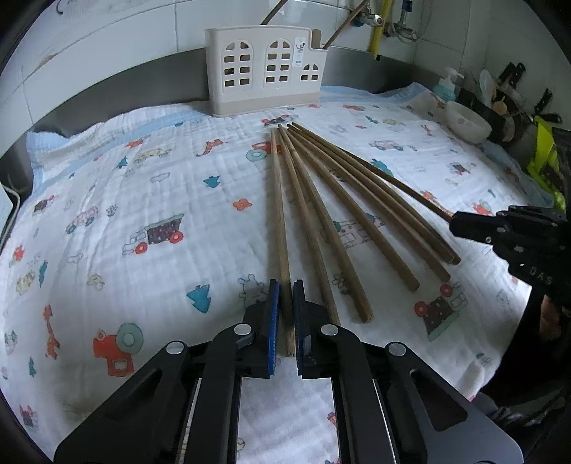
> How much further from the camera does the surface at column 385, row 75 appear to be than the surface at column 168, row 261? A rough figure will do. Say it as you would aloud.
thirty centimetres
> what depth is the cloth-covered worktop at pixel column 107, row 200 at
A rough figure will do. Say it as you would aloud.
seventeen centimetres
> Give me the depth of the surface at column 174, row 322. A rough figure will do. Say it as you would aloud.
eleven centimetres
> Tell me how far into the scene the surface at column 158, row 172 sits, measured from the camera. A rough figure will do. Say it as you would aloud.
twenty centimetres
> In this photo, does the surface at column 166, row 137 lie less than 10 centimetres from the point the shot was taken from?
nope
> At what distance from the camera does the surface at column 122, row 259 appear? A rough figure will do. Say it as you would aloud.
thirteen centimetres
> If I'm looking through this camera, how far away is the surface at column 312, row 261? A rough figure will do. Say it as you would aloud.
fourteen centimetres
